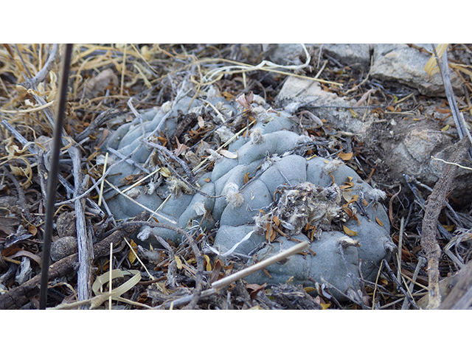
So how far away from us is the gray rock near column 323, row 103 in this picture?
Roughly 285 millimetres
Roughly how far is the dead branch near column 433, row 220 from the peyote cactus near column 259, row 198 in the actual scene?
Roughly 95 millimetres
